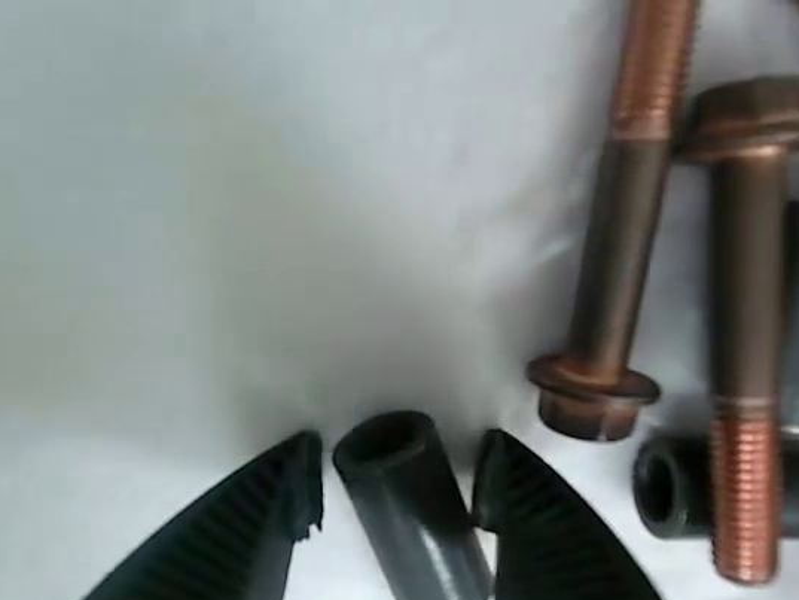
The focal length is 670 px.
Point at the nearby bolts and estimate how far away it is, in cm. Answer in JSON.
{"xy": [612, 222], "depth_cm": 10.7}
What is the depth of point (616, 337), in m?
0.111
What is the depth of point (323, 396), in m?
0.127
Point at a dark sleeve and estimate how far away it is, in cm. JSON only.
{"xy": [415, 521], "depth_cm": 12.2}
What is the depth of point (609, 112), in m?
0.112
